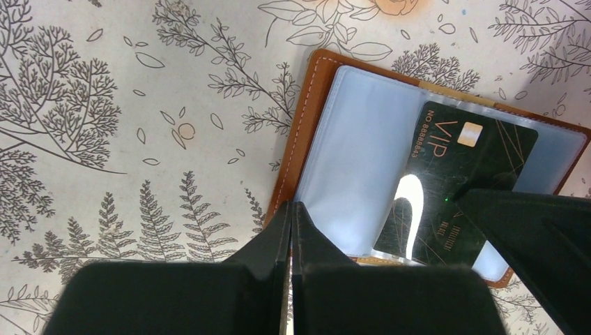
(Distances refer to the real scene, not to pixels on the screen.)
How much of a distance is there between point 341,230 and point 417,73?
0.09 meters

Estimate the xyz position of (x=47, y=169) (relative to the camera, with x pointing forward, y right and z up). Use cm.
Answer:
(12.8, -10.8, 0.1)

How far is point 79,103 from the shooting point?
0.402 feet

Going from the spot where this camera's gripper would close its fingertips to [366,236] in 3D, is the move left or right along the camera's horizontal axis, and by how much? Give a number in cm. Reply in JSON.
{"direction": "right", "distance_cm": 4.0}

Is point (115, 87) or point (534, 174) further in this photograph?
point (534, 174)

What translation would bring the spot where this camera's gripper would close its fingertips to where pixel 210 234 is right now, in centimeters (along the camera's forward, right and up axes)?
(0.3, -4.2, -1.3)

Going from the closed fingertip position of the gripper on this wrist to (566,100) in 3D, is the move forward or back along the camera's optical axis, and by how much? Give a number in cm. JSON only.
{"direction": "forward", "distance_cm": 1.9}

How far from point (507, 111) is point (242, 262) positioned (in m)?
0.16

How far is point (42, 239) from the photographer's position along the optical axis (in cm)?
13.7

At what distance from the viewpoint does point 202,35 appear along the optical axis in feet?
0.41

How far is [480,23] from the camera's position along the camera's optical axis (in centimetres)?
14.4

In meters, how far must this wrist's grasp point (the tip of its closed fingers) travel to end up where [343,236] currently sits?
0.04

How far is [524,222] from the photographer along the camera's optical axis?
0.13 meters

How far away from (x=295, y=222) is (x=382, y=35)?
0.09 meters

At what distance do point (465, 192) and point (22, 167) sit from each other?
20.6 cm

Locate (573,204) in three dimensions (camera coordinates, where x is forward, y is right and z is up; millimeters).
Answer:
(122, 114, -14)

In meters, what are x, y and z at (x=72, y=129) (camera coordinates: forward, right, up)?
(0.125, -0.095, 0.017)

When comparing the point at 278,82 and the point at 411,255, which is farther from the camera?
the point at 411,255

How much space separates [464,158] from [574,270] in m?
0.06

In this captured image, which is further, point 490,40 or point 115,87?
point 490,40

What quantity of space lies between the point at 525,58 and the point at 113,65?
0.20m

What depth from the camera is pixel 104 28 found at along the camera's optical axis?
116 millimetres

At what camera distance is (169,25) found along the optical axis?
120mm

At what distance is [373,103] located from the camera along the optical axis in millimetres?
140

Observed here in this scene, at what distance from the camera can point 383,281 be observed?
0.03m
